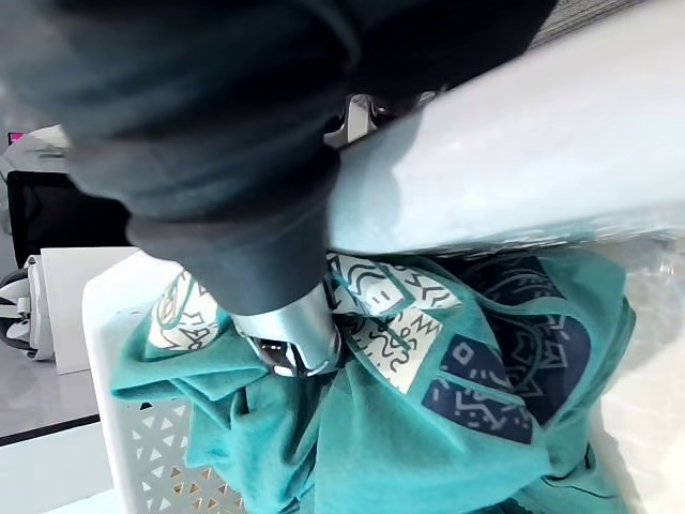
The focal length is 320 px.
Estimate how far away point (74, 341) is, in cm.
49.5
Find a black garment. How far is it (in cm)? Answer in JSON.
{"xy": [194, 106], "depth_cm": 4.4}
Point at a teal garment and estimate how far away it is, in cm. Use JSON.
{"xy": [453, 411], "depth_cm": 8.0}
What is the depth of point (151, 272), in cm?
15.3
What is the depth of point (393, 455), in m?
0.084
